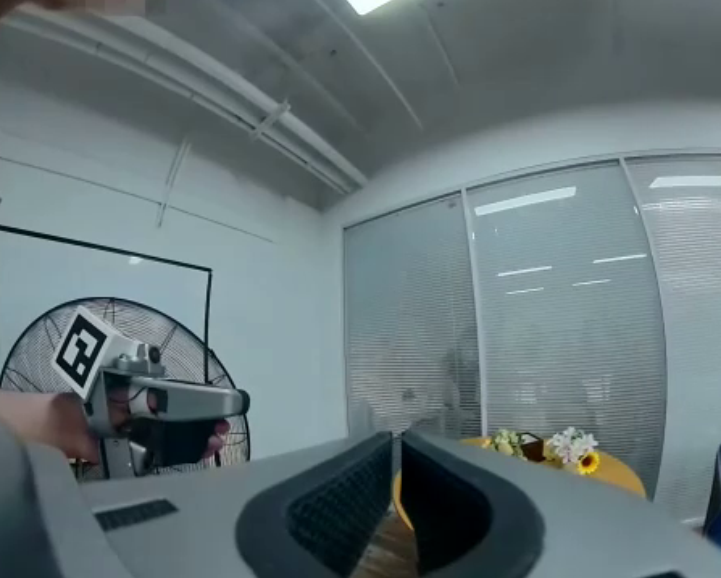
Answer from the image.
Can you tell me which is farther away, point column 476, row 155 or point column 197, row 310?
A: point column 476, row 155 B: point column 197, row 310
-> A
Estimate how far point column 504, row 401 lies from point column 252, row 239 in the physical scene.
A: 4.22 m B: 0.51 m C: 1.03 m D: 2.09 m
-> D
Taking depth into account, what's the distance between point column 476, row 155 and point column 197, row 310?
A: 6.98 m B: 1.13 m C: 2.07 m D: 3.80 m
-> C
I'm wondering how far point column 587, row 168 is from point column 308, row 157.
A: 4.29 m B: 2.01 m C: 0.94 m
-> B
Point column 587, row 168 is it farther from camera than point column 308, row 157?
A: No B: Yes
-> A
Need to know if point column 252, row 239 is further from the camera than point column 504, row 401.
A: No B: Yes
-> B
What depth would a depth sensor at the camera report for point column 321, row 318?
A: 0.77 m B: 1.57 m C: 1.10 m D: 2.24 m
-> D
